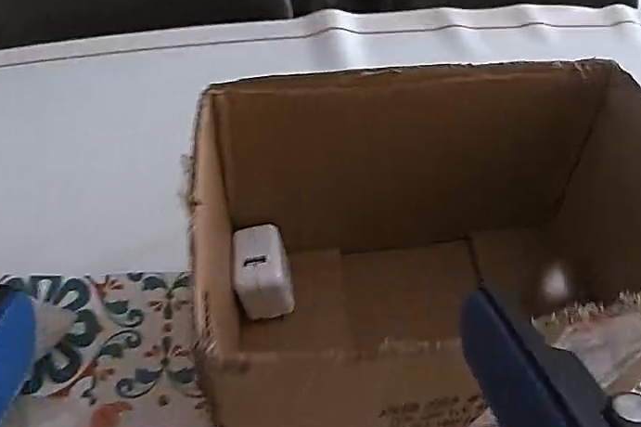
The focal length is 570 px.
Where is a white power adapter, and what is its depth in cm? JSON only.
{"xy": [262, 273], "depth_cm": 32.0}
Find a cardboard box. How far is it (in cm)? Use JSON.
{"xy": [411, 189], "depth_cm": 33.3}
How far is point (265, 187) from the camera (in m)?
0.330
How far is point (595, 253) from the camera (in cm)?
30.8
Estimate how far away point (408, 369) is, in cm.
18.2
